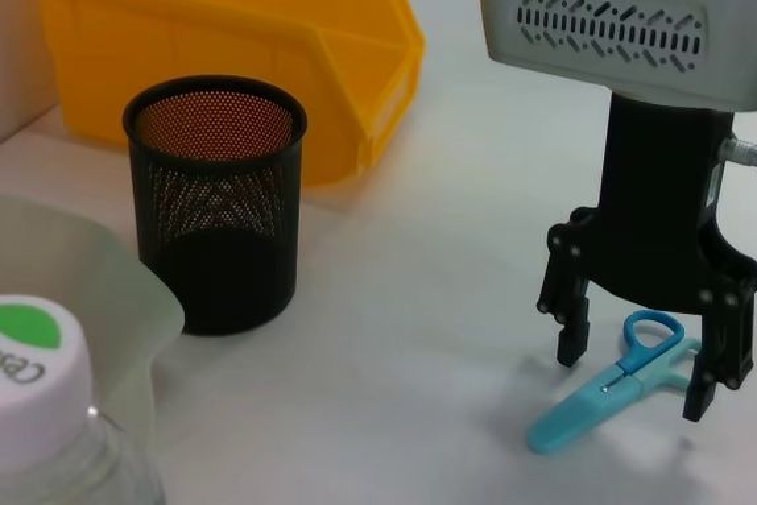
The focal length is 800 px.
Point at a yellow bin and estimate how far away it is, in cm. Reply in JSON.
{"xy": [212, 30], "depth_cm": 45.2}
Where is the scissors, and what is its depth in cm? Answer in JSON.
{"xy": [609, 384], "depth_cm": 39.4}
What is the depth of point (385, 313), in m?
0.428
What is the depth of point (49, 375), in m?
0.146
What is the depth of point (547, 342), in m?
0.423
